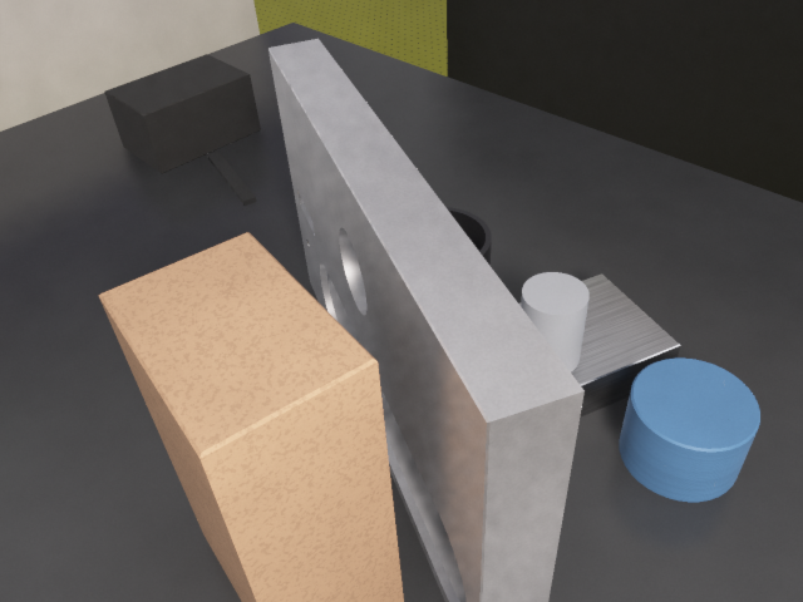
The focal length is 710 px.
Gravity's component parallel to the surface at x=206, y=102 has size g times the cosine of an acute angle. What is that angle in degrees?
0
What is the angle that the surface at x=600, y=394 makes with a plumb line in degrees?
0
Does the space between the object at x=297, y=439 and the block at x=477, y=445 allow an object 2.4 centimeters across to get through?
No
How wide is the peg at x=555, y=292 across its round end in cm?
2.6
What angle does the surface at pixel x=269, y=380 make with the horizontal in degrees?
0
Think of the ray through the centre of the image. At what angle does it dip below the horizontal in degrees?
41
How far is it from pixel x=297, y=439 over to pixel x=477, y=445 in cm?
4.2
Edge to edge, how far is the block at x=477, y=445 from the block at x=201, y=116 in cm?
16.7
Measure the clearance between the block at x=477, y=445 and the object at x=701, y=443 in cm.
6.7
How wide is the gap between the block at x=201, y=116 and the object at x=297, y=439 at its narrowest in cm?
27.7
